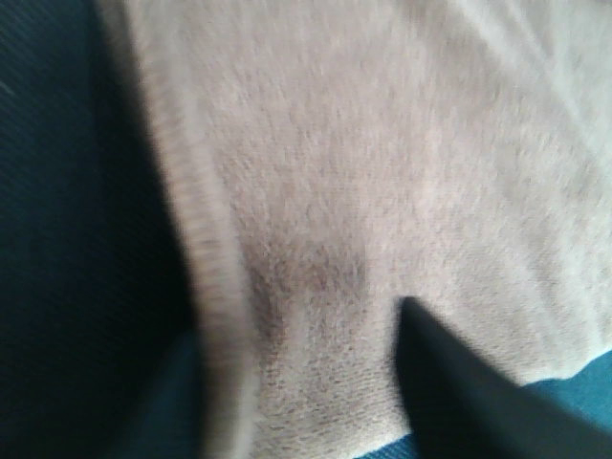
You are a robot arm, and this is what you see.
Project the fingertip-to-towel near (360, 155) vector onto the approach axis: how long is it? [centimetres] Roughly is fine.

3

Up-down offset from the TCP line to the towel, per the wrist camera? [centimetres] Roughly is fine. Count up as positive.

4

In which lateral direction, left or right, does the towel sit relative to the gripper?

right

